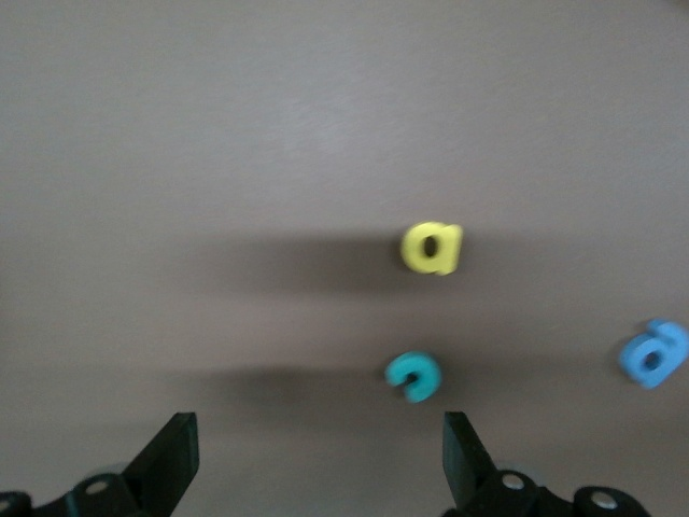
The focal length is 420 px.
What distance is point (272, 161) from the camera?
201 millimetres

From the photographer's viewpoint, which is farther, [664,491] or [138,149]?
[664,491]

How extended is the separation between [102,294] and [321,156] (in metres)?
0.132

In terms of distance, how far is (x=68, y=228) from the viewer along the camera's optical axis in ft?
0.675

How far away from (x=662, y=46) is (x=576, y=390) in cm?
17.3

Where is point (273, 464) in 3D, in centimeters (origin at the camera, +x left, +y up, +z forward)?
(4.1, -11.1, 22.8)

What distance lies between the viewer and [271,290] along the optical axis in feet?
0.695

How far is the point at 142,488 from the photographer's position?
11.2cm

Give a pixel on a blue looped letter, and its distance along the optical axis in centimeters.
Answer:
(654, 351), 21.5 centimeters

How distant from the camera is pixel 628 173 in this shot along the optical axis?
20.3cm

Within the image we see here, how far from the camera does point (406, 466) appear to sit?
229 millimetres

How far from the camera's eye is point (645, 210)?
206 millimetres

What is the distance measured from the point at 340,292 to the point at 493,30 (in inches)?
5.62

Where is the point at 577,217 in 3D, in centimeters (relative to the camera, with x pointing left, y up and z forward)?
(-11.4, 2.3, 20.6)

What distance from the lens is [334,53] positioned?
193 millimetres

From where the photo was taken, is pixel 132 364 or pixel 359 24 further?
pixel 132 364

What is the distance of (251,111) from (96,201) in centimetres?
8.9
